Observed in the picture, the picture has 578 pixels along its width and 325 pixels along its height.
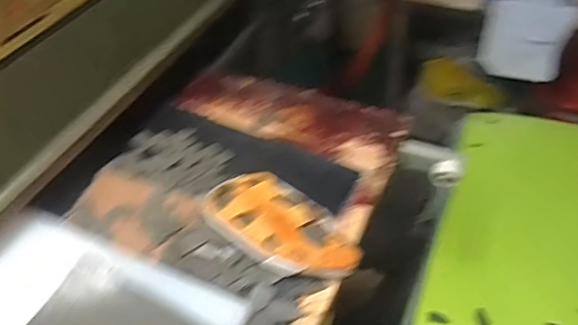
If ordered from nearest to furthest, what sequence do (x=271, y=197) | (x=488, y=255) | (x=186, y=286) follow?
(x=186, y=286) < (x=271, y=197) < (x=488, y=255)

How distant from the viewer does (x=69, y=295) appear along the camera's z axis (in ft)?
1.835

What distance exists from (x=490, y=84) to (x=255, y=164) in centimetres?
111.7

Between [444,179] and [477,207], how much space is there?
302 millimetres

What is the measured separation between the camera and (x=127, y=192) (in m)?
0.748

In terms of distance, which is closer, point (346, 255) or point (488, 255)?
point (346, 255)

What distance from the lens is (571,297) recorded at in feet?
3.057

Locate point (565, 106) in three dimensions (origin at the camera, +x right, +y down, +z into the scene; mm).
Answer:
(829, -168, 1522)

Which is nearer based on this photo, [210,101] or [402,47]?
[210,101]

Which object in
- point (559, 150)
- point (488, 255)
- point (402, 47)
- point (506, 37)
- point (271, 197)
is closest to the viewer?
point (271, 197)

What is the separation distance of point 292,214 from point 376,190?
0.151m

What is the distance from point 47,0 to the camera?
632 mm

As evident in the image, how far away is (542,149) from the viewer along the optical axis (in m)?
1.146

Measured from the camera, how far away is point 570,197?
1.056 metres

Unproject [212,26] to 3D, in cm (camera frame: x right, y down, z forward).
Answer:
(-14.8, -26.4, 98.5)

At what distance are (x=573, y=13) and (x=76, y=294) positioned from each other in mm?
1363

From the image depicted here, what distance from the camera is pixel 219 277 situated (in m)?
0.652

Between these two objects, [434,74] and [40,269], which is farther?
[434,74]

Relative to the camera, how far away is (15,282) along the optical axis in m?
0.620

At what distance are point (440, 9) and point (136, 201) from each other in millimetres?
1165

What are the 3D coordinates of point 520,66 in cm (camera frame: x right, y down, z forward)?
(60.5, -25.1, 132.7)

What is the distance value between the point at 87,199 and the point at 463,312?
66.8 cm

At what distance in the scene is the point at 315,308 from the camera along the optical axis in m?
0.603
